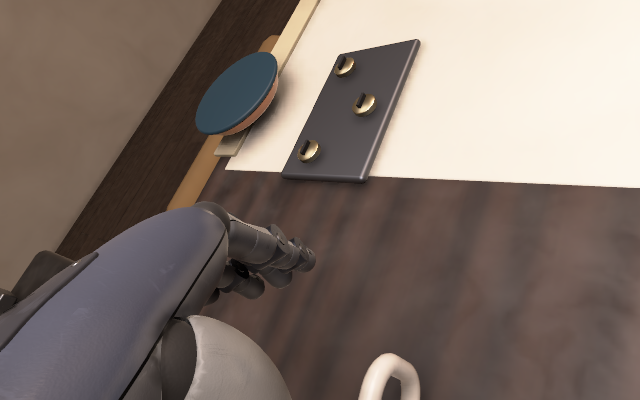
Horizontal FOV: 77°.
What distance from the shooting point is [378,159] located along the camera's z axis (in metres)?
0.379

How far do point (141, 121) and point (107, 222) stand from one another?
2.971 ft

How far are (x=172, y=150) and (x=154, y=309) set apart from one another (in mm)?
2519

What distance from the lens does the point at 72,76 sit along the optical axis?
2.610 metres

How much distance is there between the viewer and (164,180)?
2.293 meters

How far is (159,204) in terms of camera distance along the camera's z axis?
218.1 cm

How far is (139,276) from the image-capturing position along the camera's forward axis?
94 mm

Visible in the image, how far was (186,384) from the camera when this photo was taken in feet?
0.289

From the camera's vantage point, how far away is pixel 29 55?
2429 mm

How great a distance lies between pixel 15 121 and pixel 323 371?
9.315ft

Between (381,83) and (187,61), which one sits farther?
(187,61)

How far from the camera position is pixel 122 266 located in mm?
95

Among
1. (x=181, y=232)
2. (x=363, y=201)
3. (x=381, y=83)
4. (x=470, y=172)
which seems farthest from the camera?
(x=381, y=83)

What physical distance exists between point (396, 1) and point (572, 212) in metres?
0.356

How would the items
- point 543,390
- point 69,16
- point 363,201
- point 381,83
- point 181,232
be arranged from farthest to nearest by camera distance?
1. point 69,16
2. point 381,83
3. point 363,201
4. point 543,390
5. point 181,232

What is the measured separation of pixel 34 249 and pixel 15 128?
745mm

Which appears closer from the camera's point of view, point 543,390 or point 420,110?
point 543,390

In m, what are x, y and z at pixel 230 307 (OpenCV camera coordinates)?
(-0.086, 0.103, 0.386)

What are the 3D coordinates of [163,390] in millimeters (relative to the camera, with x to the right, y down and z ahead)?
(-33, 40, 85)

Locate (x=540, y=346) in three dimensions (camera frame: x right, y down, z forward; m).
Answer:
(0.128, 0.085, 0.233)

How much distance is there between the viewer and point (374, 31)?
49.3cm

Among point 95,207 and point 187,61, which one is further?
point 187,61

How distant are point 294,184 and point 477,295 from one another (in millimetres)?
223
